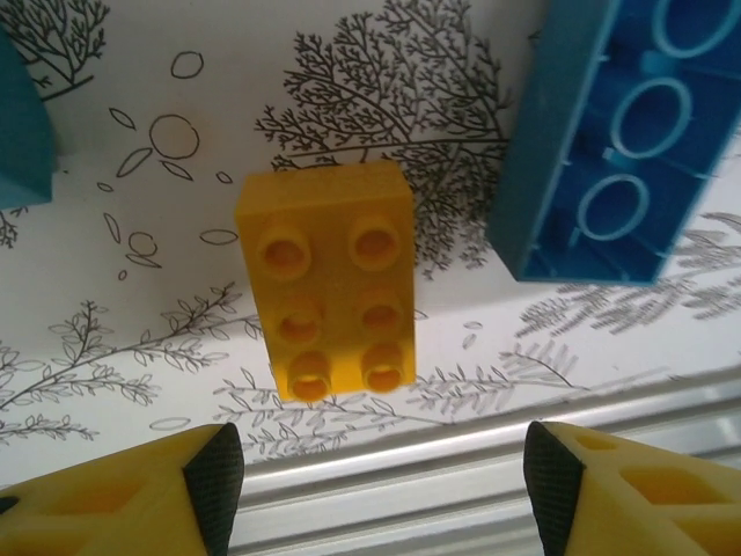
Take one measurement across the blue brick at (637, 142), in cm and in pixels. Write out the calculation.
Physical size: about 3.4 cm
Edge pixels: (521, 108), (716, 165)
Size in pixels = sqrt((716 - 521)^2 + (165 - 108)^2) = 203 px
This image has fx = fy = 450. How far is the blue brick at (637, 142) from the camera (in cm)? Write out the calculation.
Depth = focal length * physical size / size in pixels = 450 * 3.4 / 203 = 7.5 cm
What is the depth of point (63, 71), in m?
0.08
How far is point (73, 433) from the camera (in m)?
0.13
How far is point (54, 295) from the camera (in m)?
0.10
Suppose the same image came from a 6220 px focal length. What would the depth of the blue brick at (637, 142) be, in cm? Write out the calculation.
Depth = focal length * physical size / size in pixels = 6220 * 3.4 / 203 = 104.2 cm
